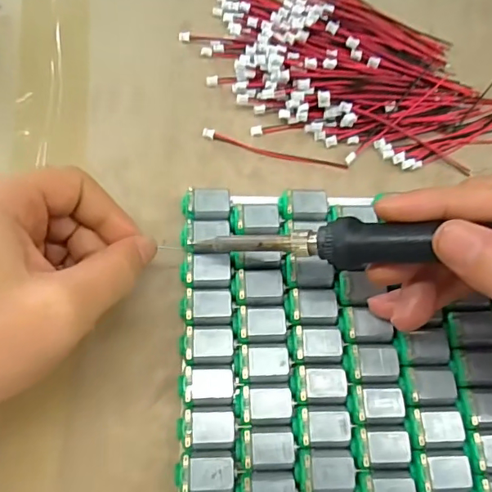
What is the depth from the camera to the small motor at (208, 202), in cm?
27.3
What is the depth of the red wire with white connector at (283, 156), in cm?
29.6
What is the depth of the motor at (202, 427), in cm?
23.2
